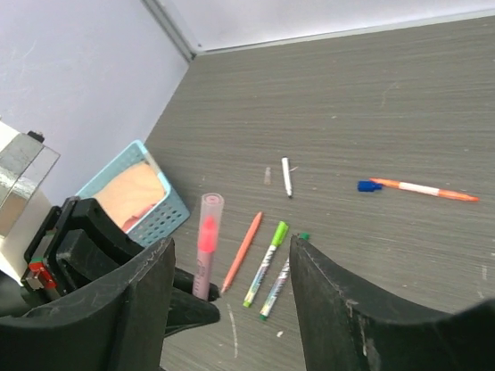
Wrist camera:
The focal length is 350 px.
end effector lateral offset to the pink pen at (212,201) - left 1.1 centimeters
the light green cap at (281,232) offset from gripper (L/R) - right 7.5 centimeters
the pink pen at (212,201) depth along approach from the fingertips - 5.4 centimeters
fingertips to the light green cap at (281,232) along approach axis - 22.9 centimeters
